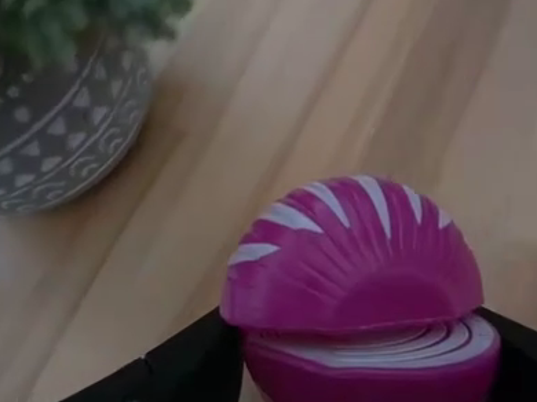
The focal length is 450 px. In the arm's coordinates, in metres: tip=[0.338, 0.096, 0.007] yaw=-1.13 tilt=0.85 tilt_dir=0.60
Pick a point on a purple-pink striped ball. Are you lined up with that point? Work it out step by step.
Purple-pink striped ball: at (353, 306)
Going straight down, the gripper lands at: (348, 325)
Error right in the image ≈ 0.004 m
Error up in the image ≈ -0.006 m (measured in the arm's xy plane; from this camera angle, the point appears above the landing spot)
Image right, in the arm's axes = (cos(yaw), sin(yaw)) = (cos(-1.13), sin(-1.13)) = (0.427, -0.904)
Image up, in the arm's axes = (-sin(yaw), cos(yaw)) = (0.904, 0.427)
Move = error right × image right + error up × image up = 0.004 × (0.427, -0.904) + (-0.006) × (0.904, 0.427) = (-0.004, -0.006) m
Target = tip + move = (0.338, 0.096) + (-0.004, -0.006) = (0.334, 0.090) m
Length of the move = √((-0.004)² + (-0.006)²) = 0.007 m
Lined up (within 0.02 m)? 0.007 < 0.02, so yes
